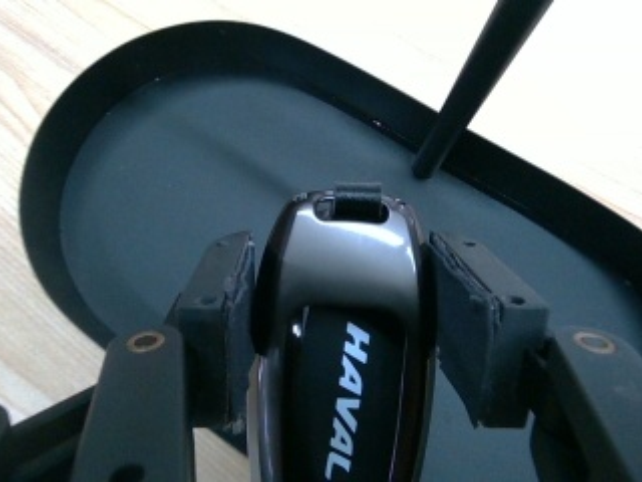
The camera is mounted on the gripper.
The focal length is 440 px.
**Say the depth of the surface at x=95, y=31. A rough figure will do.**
Estimated at 23 cm.

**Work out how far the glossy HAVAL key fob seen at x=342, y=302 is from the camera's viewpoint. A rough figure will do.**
Roughly 8 cm.

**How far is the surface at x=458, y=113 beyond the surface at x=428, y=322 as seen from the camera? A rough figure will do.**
Depth difference is 7 cm.

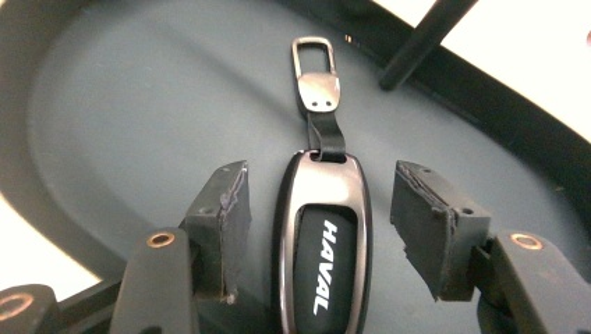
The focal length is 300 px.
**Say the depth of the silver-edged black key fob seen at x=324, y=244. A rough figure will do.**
Estimated at 13 cm.

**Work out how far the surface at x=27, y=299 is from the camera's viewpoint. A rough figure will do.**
Roughly 5 cm.

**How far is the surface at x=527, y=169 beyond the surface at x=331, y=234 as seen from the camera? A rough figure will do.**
Depth difference is 3 cm.

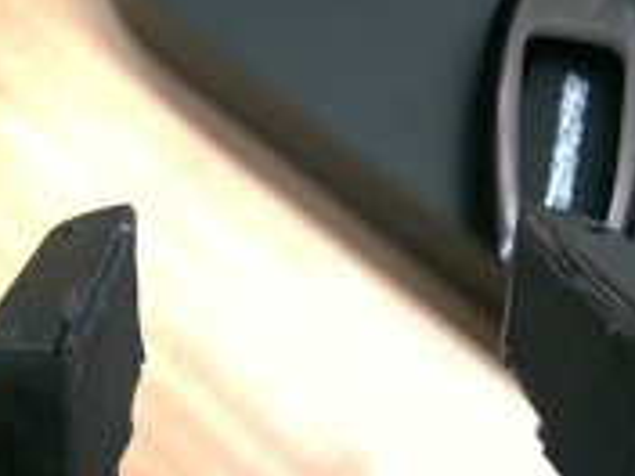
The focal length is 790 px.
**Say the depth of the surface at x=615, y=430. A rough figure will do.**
Estimated at 8 cm.

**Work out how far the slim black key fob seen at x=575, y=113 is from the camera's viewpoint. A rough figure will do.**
Roughly 20 cm.

